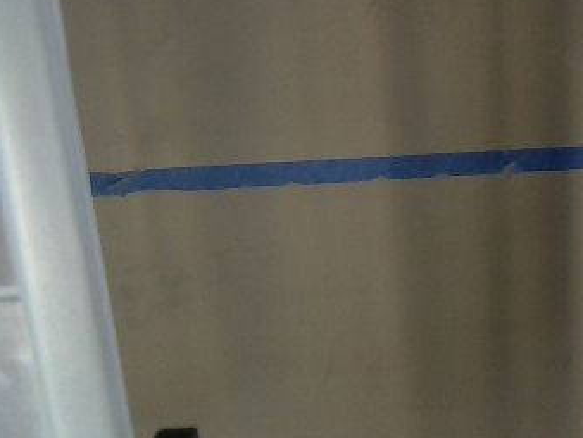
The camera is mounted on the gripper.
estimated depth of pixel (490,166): 31.5 centimeters
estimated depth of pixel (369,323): 34.4 centimeters
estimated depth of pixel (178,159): 32.4 centimeters
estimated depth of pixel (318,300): 34.2 centimeters
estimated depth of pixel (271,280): 34.0 centimeters
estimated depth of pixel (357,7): 29.7 centimeters
